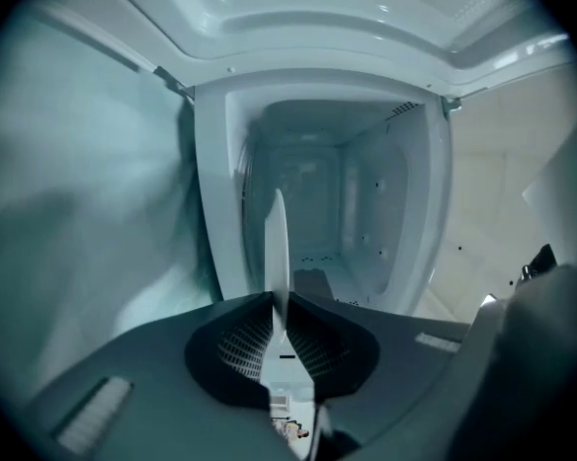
Quick one: depth of the point at (349, 99)? Report lengths in m. Round it. Leave out the unit.
0.09

Could you tell me how far apart the point at (163, 133) and the point at (211, 231) really are? Report lengths in m. Round it. Leave out the unit.
0.08

Range to the point at (304, 278)? Report lengths in m. Round it. Leave out the unit.
0.31

ok so the point at (270, 91) and the point at (182, 304), which one is further away from the camera in this shot
point at (182, 304)

Could you estimate how far the point at (212, 91) is from the camera? Report lengths in m. Round it. Leave out the unit.
0.07

Say the depth of the point at (211, 231). Report lengths in m. Round it. Leave out the unit.
0.11

what's the real distance the point at (304, 278) to the point at (349, 99)
Report lengths in m. Round it. Leave out the unit.
0.30

Estimate the camera's range to the point at (163, 133). Report lengths in m. Round it. Leave out the unit.
0.07

